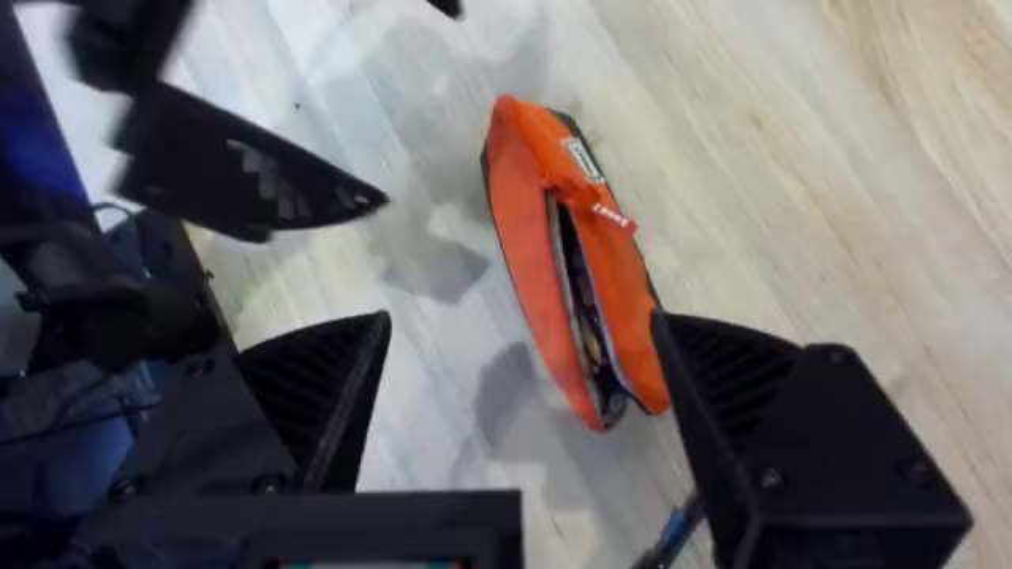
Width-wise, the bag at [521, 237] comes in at 8cm.
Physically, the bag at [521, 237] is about 22cm in length.
